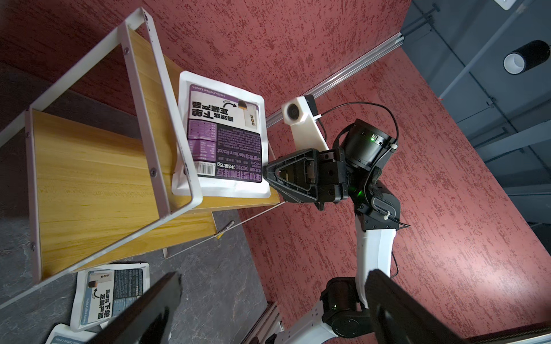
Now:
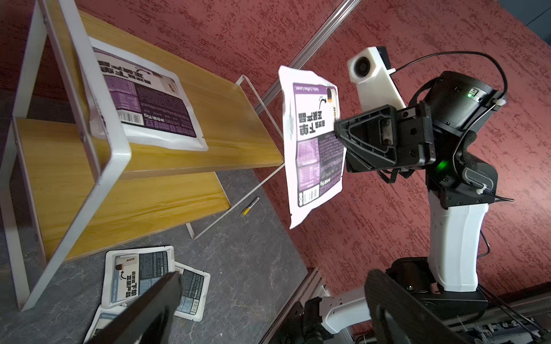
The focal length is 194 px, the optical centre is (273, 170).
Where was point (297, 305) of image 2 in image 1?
[254, 341]
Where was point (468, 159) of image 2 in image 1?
moved
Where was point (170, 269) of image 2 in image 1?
[139, 290]
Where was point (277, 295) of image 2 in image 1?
[237, 329]
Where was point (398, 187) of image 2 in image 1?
hidden
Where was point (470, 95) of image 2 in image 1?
moved
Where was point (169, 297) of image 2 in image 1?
on the gripper
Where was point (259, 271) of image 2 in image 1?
[223, 301]
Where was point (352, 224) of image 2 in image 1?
[316, 263]
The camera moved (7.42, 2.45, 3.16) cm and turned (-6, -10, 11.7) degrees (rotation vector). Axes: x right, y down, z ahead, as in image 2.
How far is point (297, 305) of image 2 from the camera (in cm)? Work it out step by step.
In image 1: (254, 341)
Lens distortion: small, but non-square pixels can throw off triangulation
Depth by eye: about 64.8 cm
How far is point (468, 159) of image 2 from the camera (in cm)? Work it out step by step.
In image 1: it moved, so can't triangulate
Depth by eye: about 26.1 cm
